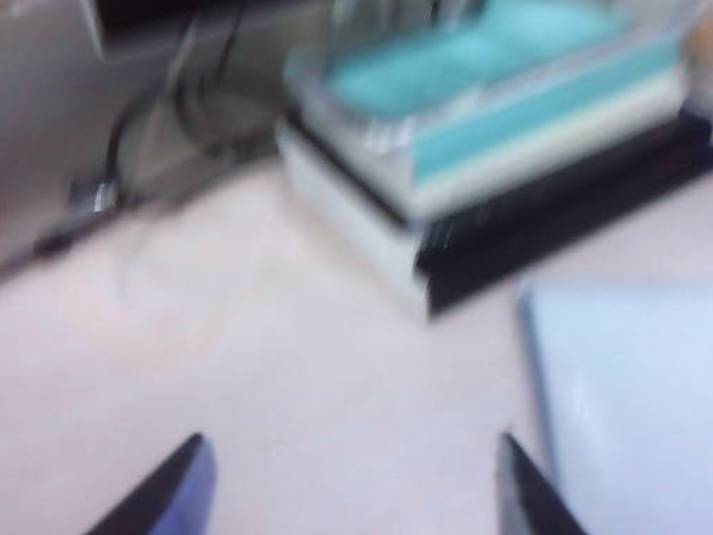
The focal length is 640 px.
* **TCP to the bag located at [696, 410] along tool axis:** 0.175 m
* **the bag located at [696, 410] side relative to gripper (left/right):** Right
